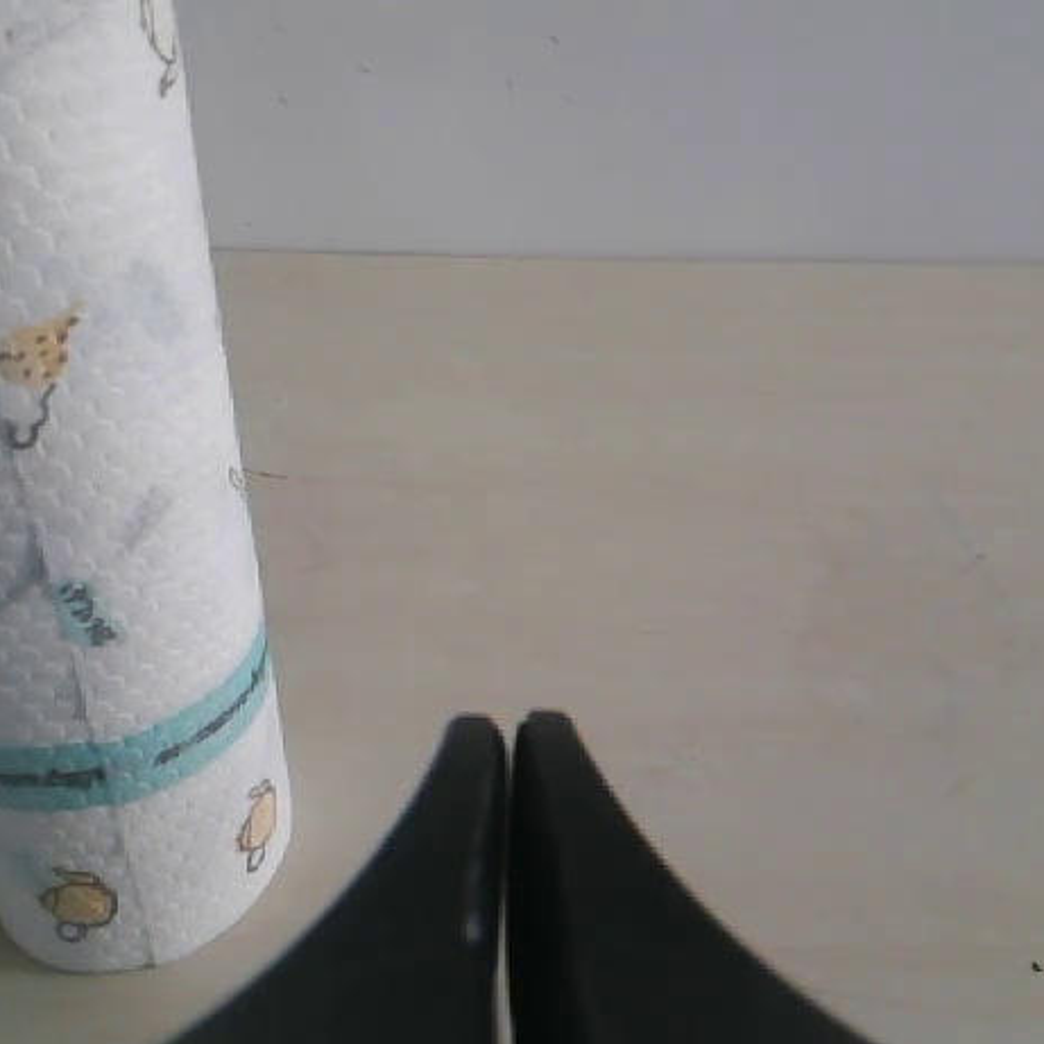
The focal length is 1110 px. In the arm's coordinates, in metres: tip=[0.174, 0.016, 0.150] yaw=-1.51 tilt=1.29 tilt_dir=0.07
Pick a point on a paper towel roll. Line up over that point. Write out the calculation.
Paper towel roll: pixel (16, 395)
Going straight down, the gripper lands: below the picture
Error right in the picture ≈ -0.089 m
Error up in the picture ≈ 0.096 m
Picture right, in the arm's axes = (cos(yaw), sin(yaw)) = (cos(-1.51), sin(-1.51)) = (0.061, -0.998)
Picture up, in the arm's axes = (-sin(yaw), cos(yaw)) = (0.998, 0.061)
Move = error right × picture right + error up × picture up = -0.089 × (0.061, -0.998) + 0.096 × (0.998, 0.061) = (0.090, 0.095) m
Target = tip + move = (0.174, 0.016) + (0.090, 0.095) = (0.264, 0.111) m
Distance to move = √(0.090² + 0.095²) = 0.131 m
Lined up before the move (within 0.02 m)? 0.131 ≥ 0.02, so no
